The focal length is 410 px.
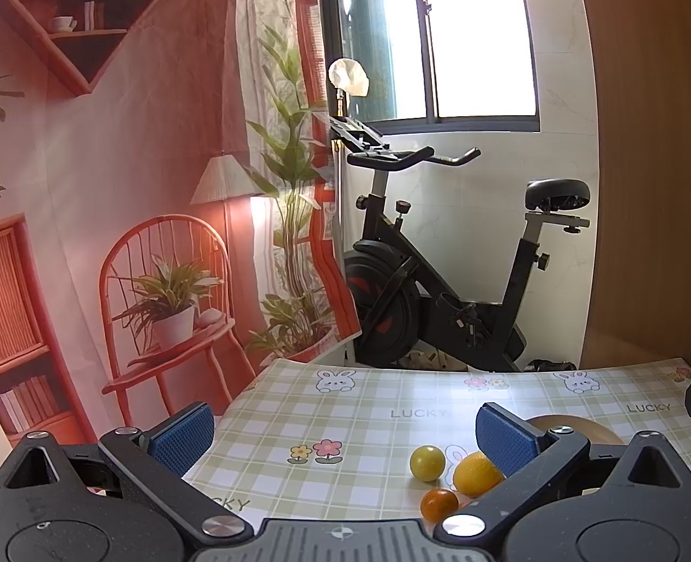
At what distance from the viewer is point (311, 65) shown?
1258 mm

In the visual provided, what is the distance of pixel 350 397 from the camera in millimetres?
678

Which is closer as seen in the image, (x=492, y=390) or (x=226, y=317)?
(x=492, y=390)

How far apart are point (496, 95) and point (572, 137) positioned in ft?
1.35

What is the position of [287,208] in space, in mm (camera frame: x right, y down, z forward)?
(-185, -233, 1278)

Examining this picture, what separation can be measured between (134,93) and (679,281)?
4.173ft

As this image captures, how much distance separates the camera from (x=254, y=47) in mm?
1058

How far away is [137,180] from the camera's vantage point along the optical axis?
0.84 m

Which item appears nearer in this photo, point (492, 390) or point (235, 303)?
point (492, 390)

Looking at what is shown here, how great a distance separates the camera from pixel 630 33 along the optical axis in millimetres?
555

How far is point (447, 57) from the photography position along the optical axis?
60.31 inches

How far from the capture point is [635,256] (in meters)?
0.69

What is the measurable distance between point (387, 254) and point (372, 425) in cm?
92.8

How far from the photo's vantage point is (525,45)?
4.325 feet

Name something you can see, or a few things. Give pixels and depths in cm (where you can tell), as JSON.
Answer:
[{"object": "yellow-green fruit", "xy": [427, 463], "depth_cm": 45.6}, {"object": "plate", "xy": [595, 431]}]

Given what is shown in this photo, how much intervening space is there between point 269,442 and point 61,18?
0.99 meters

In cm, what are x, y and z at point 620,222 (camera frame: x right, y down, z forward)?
(56.7, -13.1, 69.7)

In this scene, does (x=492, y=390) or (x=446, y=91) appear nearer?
(x=492, y=390)
